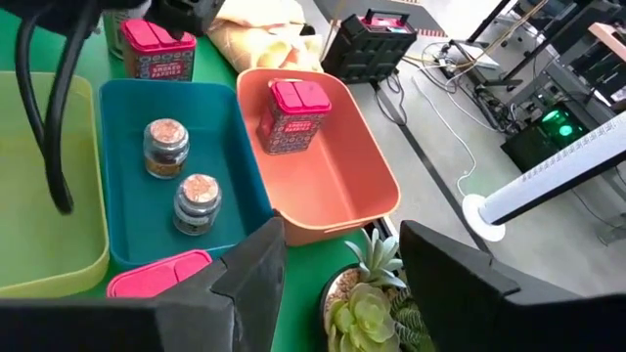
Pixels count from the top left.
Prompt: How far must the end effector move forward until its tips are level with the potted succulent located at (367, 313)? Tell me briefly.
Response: 10.0 cm.

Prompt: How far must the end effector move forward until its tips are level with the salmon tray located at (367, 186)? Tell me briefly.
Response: 26.1 cm.

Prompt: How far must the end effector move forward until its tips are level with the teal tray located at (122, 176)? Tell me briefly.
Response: 19.8 cm.

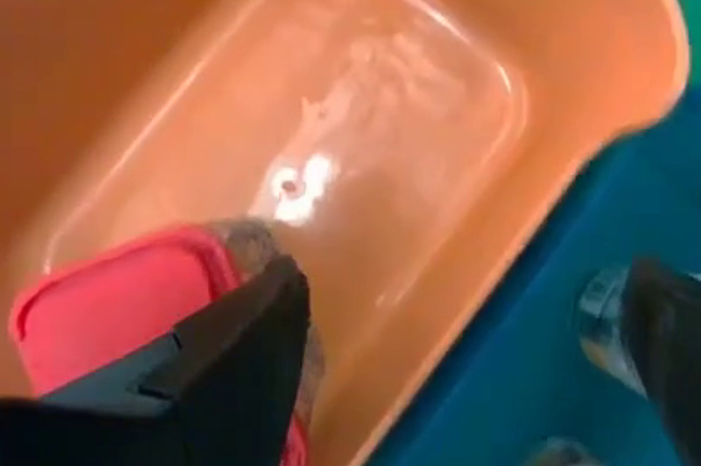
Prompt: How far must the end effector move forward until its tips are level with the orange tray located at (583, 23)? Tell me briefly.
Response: 8.4 cm.

